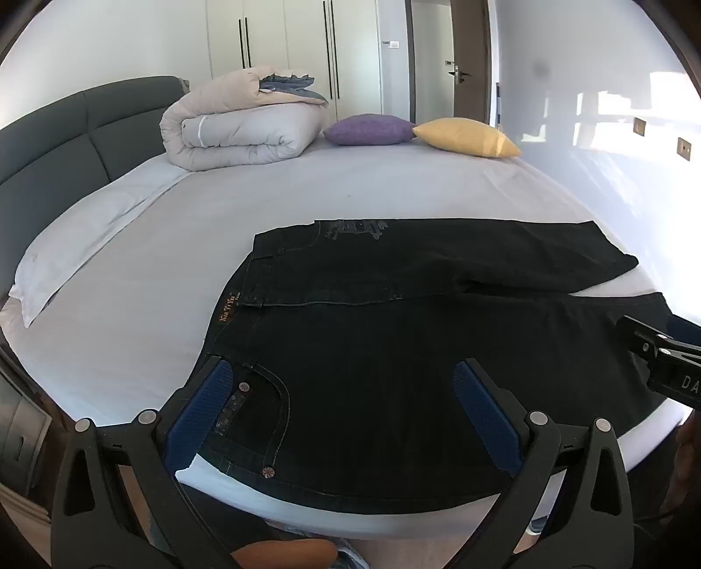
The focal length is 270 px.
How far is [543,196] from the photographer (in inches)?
24.98

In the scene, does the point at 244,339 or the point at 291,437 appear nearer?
the point at 291,437

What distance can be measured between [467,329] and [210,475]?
293 millimetres

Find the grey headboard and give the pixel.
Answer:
(57, 145)

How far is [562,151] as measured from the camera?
143.7 centimetres

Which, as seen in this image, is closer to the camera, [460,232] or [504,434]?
[504,434]

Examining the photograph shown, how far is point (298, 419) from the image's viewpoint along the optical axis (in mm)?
208

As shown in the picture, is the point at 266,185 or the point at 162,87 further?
the point at 162,87

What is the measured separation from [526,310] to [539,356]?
6.9 cm

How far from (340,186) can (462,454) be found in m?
0.658

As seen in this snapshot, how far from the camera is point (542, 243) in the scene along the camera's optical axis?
406 mm

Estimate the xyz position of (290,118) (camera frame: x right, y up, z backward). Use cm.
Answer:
(-22.3, 65.5, -89.6)

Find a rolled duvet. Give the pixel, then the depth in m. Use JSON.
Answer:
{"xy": [246, 127], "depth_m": 0.861}

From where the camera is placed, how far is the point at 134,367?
267mm

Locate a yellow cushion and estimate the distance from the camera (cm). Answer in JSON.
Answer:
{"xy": [466, 138], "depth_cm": 87.1}

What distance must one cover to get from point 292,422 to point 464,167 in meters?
0.899

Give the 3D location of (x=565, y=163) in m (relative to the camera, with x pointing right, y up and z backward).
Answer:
(1.677, 0.958, -1.439)

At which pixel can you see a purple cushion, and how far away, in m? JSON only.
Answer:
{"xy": [368, 129], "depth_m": 1.010}

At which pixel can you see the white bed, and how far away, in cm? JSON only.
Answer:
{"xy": [262, 192], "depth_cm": 69.7}

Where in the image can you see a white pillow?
(88, 236)

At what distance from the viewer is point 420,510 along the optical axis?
0.471ft

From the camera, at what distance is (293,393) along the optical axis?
9.01 inches

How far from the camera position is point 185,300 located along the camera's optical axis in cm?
37.4
